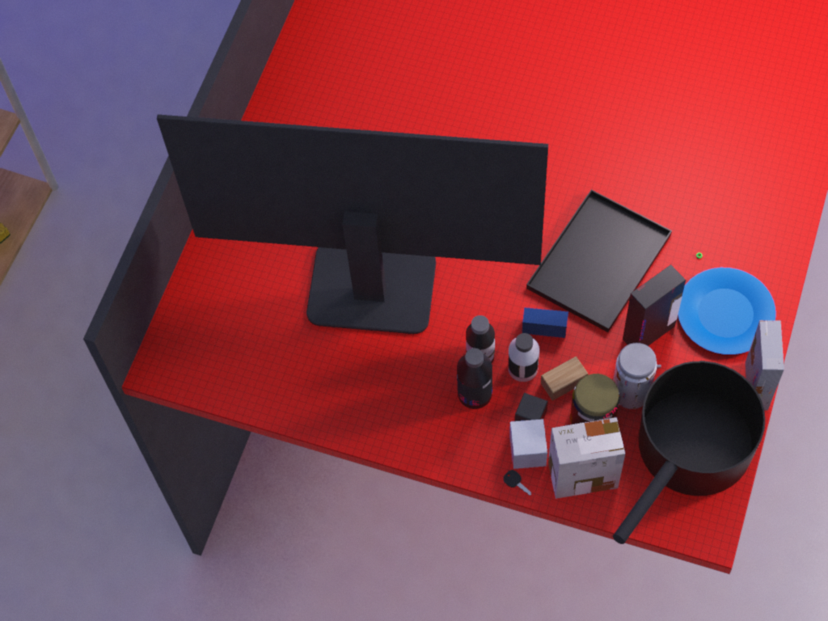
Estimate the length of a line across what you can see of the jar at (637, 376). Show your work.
Real size ~ 6.5 cm
Opposite edges: (615, 372), (654, 379)
Size in the image = sqrt((654 - 615)**2 + (379 - 372)**2) = 40 px
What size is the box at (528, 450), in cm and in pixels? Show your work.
Real size ~ 8.0 cm
Opposite edges: (526, 420), (530, 467)
Size in the image = sqrt((530 - 526)**2 + (467 - 420)**2) = 47 px
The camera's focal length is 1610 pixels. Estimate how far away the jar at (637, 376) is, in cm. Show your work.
Distance = focal length * real size / size in the image = 1610 * 6.5 / 40 = 261.6 cm
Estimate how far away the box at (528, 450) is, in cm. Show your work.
Distance = focal length * real size / size in the image = 1610 * 8.0 / 47 = 274.0 cm
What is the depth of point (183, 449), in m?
3.293
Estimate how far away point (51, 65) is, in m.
4.270
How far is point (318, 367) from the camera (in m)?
2.833
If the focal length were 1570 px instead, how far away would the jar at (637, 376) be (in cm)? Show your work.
Distance = focal length * real size / size in the image = 1570 * 6.5 / 40 = 255.1 cm
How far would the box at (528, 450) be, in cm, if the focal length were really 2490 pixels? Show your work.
Distance = focal length * real size / size in the image = 2490 * 8.0 / 47 = 423.8 cm
